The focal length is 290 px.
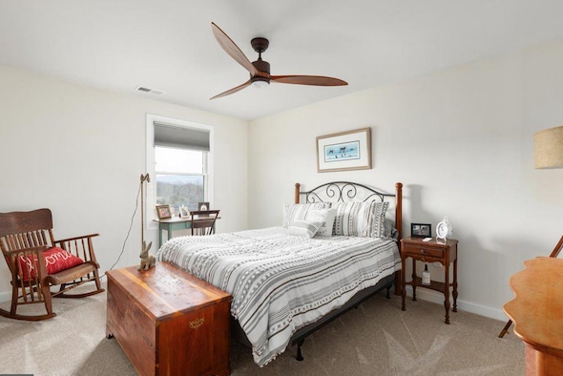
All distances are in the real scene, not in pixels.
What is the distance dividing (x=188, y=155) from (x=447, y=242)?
12.2 feet

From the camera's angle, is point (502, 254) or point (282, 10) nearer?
point (282, 10)

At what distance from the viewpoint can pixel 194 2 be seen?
2.01 metres

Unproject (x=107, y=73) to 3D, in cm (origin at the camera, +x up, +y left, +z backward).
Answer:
(126, 193, -315)

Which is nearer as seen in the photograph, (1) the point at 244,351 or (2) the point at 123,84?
(1) the point at 244,351

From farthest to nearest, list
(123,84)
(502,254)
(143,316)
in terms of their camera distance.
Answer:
(123,84), (502,254), (143,316)

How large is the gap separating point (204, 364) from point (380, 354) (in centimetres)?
127

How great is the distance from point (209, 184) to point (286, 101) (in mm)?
1834

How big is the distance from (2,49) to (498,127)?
4693mm

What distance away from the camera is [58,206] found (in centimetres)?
332

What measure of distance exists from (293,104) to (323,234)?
210 centimetres

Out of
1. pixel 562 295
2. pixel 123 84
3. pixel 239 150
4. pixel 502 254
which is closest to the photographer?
pixel 562 295

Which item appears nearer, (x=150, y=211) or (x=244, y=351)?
(x=244, y=351)

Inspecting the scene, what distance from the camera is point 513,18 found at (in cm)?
223

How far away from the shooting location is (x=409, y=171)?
3.37 meters

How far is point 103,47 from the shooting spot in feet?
8.47

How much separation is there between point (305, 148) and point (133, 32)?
269cm

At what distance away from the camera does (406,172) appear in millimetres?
3394

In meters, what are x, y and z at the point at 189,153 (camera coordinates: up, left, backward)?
(0.56, 1.49, -4.62)

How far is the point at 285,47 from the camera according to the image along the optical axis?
2610mm

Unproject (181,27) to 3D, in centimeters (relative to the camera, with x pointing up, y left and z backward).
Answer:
(128, 80, -229)

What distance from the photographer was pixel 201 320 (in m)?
1.70

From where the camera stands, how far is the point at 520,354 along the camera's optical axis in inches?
84.9
